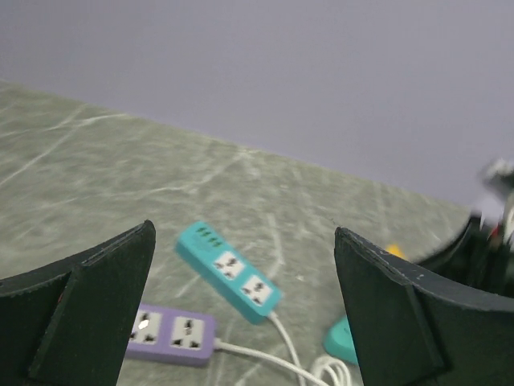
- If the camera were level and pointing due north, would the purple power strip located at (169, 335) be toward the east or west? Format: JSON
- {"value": "west"}
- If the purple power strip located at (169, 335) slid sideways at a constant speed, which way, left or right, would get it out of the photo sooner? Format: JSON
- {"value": "left"}
